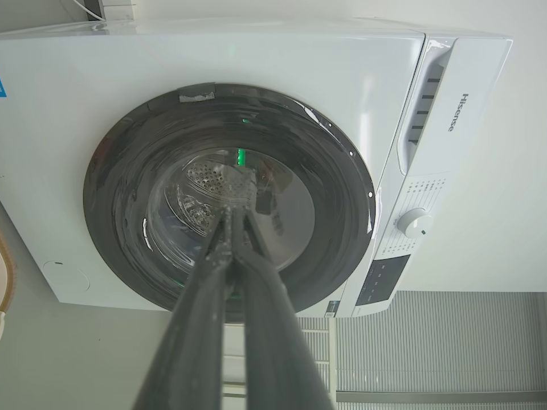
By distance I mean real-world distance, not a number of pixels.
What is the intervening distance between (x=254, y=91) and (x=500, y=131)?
103.7cm

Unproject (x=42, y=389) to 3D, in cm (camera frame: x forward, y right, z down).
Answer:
(64.2, -59.2, 48.0)

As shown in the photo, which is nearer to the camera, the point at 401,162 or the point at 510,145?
the point at 401,162

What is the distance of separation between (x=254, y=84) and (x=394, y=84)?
19.0 cm

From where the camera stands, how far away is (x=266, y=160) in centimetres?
45.6

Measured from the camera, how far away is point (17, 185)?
18.37 inches

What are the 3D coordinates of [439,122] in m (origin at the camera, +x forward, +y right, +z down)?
(0.443, 0.249, -0.126)

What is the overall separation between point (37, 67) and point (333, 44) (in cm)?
41.1

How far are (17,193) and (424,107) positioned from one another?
0.724m

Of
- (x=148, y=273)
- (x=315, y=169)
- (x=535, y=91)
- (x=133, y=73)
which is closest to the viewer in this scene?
(x=133, y=73)

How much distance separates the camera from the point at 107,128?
15.74 inches

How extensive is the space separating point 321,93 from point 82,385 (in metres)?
1.077

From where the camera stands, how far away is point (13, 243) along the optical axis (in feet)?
1.810

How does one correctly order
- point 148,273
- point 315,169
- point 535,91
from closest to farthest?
1. point 315,169
2. point 148,273
3. point 535,91

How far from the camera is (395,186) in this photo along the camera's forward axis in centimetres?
49.9

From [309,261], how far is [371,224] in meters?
0.133

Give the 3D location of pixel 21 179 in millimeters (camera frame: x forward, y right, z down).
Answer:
(459, -469, -47)

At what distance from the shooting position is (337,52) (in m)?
0.357

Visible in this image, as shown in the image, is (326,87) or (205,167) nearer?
(326,87)

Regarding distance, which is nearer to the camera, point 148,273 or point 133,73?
point 133,73

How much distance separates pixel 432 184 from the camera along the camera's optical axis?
0.514m

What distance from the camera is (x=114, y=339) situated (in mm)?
1017

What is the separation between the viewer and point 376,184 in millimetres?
488
